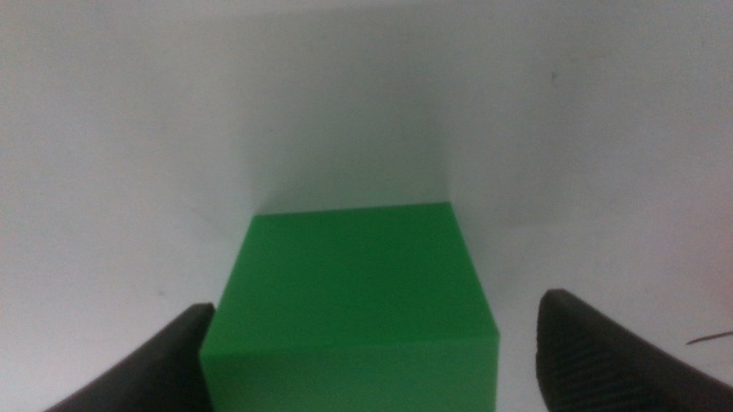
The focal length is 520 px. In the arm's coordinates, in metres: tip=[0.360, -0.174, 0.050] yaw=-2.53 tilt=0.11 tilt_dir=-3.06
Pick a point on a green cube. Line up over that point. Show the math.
Green cube: at (352, 331)
Going straight down, the gripper lands at: (373, 291)
Offset right in the image ≈ -0.009 m
Offset up in the image ≈ 0.021 m (measured in the arm's xy plane; from this camera angle, the point appears below the landing spot)
Image right, in the arm's axes = (cos(yaw), sin(yaw)) = (cos(-2.53), sin(-2.53)) = (-0.819, -0.574)
Image up, in the arm's axes = (-sin(yaw), cos(yaw)) = (0.574, -0.819)
Move = offset right × image right + offset up × image up = -0.009 × (-0.819, -0.574) + 0.021 × (0.574, -0.819) = (0.019, -0.012) m
New position = tip + move = (0.360, -0.174) + (0.019, -0.012) = (0.379, -0.186) m
Distance to move = √(0.019² + (-0.012)²) = 0.022 m
Lined up before moving (within 0.02 m)? 0.022 ≥ 0.02, so no
